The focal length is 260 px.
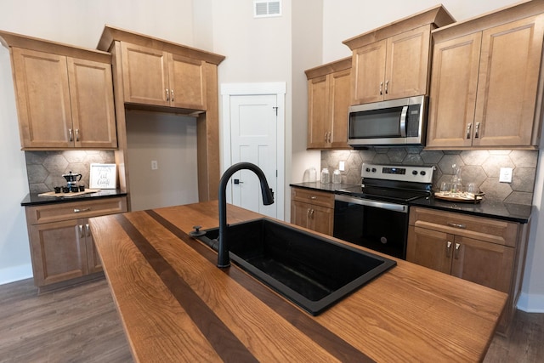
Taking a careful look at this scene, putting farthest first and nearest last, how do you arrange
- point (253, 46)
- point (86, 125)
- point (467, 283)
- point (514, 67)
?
point (253, 46) → point (86, 125) → point (514, 67) → point (467, 283)

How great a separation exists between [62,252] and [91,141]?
3.77 ft

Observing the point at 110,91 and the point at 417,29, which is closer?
the point at 417,29

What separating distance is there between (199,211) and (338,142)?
1.94 m

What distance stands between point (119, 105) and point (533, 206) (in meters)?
3.90

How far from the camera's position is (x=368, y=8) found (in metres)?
3.13

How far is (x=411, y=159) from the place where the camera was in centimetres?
277

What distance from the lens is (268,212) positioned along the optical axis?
344 cm

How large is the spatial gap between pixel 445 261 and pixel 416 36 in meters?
1.92

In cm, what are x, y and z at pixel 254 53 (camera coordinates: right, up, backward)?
(-22, 158, -325)

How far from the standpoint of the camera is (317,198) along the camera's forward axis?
3.04 m

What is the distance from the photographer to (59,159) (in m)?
2.89

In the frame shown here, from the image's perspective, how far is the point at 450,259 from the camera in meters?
2.02

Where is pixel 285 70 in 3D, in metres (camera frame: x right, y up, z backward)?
(0.16, 1.35, -3.21)

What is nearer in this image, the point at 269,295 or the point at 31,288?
the point at 269,295

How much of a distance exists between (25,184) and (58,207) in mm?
672

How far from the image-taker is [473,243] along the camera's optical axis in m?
1.89

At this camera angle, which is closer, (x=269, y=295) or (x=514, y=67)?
(x=269, y=295)

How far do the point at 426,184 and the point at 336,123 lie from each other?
1175mm

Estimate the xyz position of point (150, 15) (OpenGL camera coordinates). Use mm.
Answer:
(-1541, 2095, -3316)

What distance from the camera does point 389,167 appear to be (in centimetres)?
290

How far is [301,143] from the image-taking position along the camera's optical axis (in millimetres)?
3393

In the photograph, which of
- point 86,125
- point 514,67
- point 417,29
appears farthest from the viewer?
point 86,125
